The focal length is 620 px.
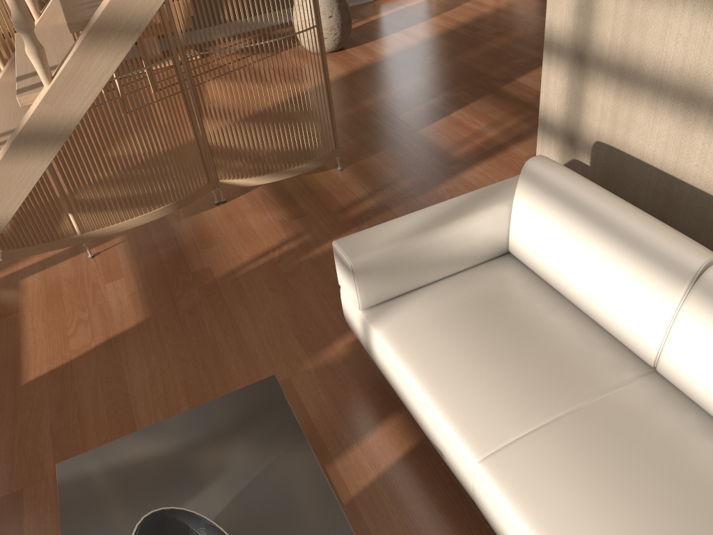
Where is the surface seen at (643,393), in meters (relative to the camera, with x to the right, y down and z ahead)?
(0.79, 0.35, 1.69)

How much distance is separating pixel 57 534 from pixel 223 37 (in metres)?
5.38

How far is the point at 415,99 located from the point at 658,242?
10.0ft

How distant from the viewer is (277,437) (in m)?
1.84

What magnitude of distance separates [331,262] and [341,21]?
3.09 metres

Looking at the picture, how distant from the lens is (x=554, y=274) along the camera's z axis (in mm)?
2043

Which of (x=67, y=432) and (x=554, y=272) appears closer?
(x=554, y=272)

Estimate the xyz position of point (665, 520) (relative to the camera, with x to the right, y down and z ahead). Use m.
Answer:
(0.70, 0.57, 1.40)

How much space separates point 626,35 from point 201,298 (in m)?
2.05

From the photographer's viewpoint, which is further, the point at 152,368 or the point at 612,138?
the point at 152,368

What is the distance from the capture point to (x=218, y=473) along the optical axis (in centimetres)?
176

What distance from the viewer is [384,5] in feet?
21.6

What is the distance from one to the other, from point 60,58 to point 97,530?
1.53 meters

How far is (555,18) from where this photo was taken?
236cm

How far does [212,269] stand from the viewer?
10.1 ft

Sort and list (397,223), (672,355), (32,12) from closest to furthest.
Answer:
(672,355), (397,223), (32,12)

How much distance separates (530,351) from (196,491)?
3.44 ft

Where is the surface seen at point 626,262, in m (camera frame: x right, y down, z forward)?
(0.77, -0.01, 1.77)

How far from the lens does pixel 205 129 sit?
332cm

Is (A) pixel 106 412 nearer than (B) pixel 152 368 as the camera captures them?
Yes

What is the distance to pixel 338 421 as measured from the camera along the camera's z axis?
2238 millimetres

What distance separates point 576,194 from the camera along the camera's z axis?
6.34ft

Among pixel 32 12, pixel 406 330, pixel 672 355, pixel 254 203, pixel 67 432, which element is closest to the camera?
pixel 672 355
